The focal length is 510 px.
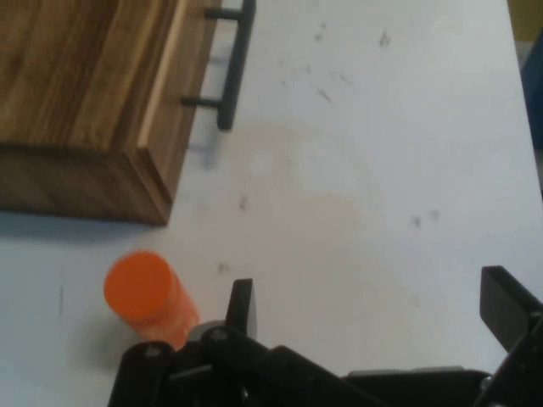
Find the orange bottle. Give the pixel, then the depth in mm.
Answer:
(147, 297), 395 mm

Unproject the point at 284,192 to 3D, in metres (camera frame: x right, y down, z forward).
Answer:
(0.014, -0.011, 0.546)

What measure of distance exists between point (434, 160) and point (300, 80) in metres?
0.183

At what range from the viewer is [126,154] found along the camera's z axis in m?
0.423

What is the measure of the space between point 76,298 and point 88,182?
11.8 centimetres

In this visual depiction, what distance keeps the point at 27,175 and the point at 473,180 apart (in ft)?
1.439

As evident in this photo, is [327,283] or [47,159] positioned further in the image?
[327,283]

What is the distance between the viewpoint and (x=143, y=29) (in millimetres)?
476

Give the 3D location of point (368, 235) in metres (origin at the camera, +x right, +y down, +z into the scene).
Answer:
(0.098, 0.033, 0.519)

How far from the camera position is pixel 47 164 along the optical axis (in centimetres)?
44.6

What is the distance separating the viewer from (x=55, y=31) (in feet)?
1.567

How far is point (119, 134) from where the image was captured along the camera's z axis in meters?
0.429

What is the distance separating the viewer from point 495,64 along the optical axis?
2.014ft

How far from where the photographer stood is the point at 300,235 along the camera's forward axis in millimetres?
522

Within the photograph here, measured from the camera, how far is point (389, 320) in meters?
0.479

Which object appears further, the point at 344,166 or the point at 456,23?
the point at 456,23

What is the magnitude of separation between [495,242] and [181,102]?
34.4cm

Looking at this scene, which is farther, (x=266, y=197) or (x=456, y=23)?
(x=456, y=23)
